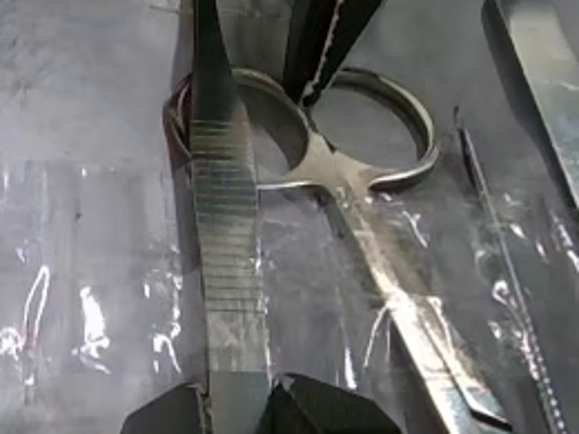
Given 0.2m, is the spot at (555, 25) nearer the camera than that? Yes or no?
yes

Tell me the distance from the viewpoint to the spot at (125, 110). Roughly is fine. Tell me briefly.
The depth is 0.14m.

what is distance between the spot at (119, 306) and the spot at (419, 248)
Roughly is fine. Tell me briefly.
Best guess: 0.05m.

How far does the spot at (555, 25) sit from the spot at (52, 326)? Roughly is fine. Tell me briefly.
Estimated: 0.10m.

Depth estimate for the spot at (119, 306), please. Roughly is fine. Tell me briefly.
I'd estimate 0.12m.

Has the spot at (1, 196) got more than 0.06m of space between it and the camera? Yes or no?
yes

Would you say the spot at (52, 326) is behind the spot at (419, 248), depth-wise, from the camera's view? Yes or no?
no

